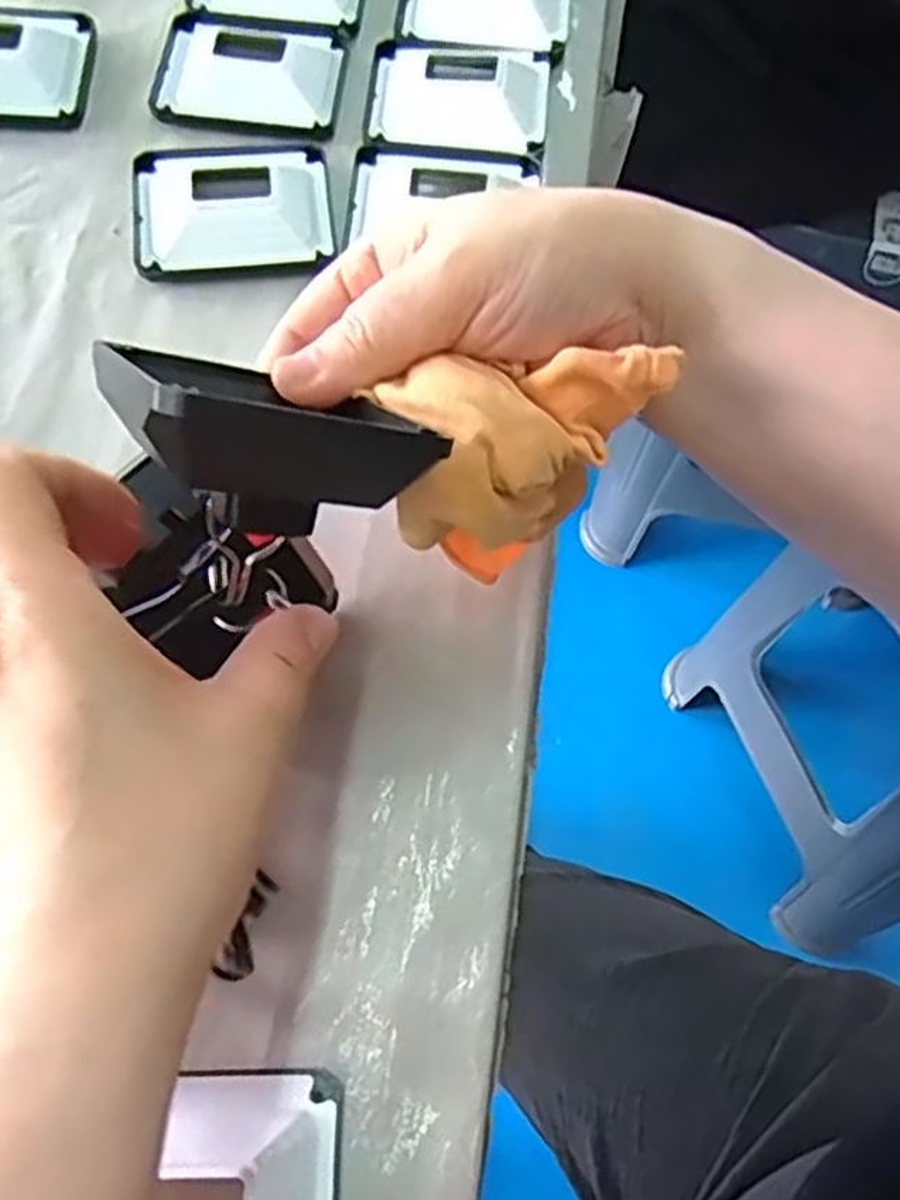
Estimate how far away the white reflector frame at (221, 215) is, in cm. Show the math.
Edges: (133, 216), (331, 211)
True size ≈ 8.1 cm
Apparent size = √((331 - 133)² + (216 - 211)²) = 198 px
Focal length ≈ 880 px
Depth = focal length × true size / apparent size = 880 × 8.1 / 198 = 36.0 cm
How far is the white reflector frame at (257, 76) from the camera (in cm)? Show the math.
Edges: (159, 67), (339, 91)
True size ≈ 8.1 cm
Apparent size = √((339 - 159)² + (91 - 67)²) = 182 px
Depth = focal length × true size / apparent size = 880 × 8.1 / 182 = 39.2 cm
